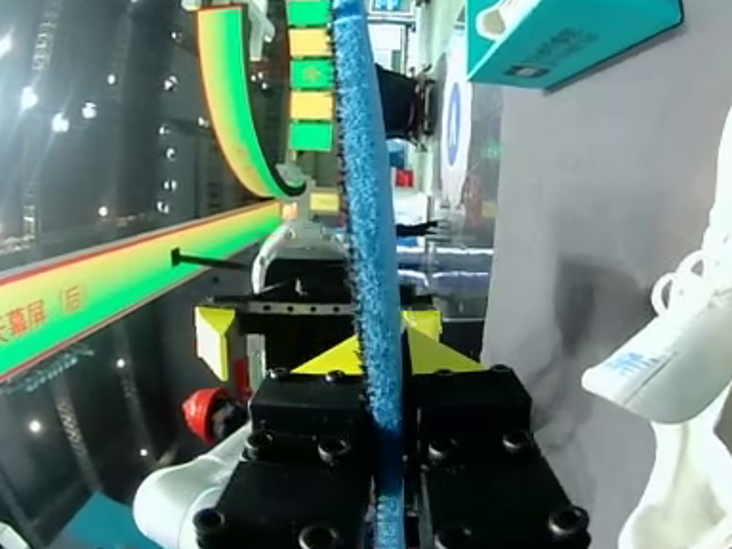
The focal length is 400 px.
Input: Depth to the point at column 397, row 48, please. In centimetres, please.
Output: 740.4 centimetres from the camera.
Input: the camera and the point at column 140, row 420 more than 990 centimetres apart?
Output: no
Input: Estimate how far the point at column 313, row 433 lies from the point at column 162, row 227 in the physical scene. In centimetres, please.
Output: The distance is about 808.6 centimetres.
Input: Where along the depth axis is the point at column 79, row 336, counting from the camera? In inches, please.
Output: Approximately 207.2 inches.
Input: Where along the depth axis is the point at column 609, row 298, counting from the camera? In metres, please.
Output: Around 0.402 metres.
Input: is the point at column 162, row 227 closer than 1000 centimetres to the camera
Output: yes
